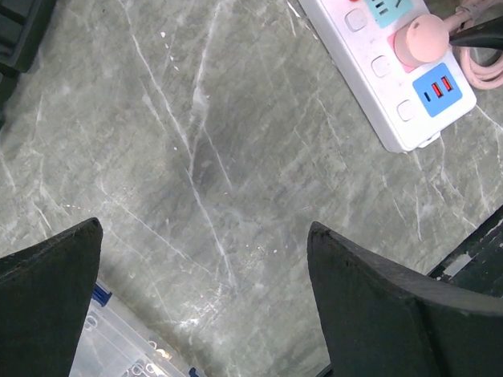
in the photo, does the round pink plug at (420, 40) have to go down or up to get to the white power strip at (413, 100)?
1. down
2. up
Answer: 1. down
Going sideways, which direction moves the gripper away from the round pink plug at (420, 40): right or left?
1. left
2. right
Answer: 1. left
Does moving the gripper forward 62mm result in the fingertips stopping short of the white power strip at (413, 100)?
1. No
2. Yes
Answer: 2. Yes
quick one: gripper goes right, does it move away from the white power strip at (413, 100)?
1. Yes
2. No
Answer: 2. No
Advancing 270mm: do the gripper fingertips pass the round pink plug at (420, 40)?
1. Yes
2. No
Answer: 1. Yes
